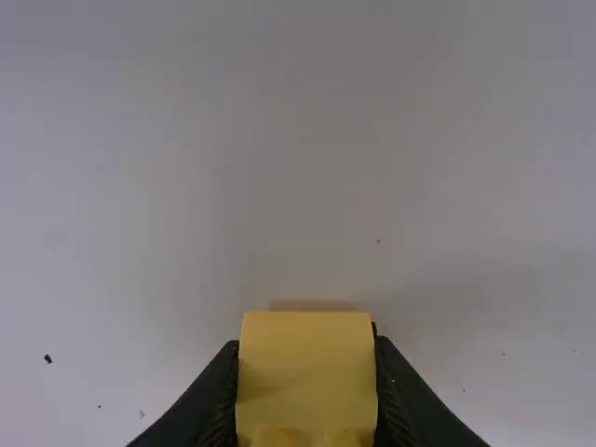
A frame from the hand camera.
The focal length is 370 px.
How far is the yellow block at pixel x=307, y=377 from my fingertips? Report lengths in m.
0.016 m.

